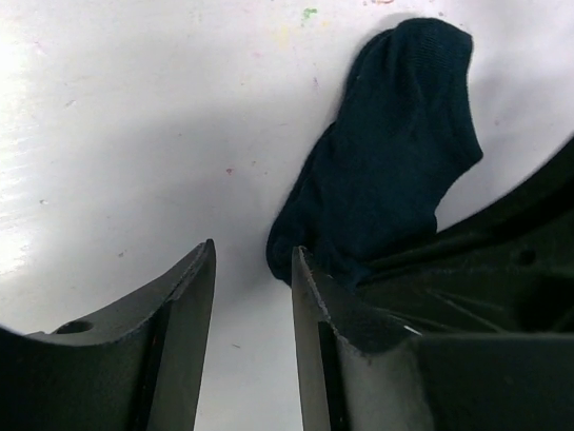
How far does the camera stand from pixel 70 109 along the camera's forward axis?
5.66 inches

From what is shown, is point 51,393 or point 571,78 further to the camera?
point 571,78

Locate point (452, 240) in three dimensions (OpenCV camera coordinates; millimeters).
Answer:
(75, 11, 191)

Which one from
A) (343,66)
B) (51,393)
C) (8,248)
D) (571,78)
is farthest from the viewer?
(571,78)

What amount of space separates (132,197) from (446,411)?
150mm

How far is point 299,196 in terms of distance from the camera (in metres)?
0.191

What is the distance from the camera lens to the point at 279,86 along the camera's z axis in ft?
0.599

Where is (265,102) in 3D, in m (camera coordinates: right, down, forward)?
(-0.009, -0.050, 0.181)

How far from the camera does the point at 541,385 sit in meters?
0.032

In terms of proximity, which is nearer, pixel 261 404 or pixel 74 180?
pixel 74 180

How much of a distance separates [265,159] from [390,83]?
70mm

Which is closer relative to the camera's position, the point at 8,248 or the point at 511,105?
the point at 8,248

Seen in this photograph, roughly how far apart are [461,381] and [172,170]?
15.0 cm

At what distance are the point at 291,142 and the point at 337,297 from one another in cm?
10.8

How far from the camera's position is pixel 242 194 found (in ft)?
0.602

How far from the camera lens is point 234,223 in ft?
0.604

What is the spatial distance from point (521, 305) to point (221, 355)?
0.436ft

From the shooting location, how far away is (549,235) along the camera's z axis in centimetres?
15.9

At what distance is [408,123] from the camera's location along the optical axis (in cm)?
20.8

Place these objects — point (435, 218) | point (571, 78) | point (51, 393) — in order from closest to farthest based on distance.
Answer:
1. point (51, 393)
2. point (435, 218)
3. point (571, 78)

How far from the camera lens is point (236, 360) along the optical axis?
7.82 inches

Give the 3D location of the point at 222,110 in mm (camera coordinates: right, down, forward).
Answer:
(-27, -45, 172)

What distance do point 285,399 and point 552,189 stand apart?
0.525 feet
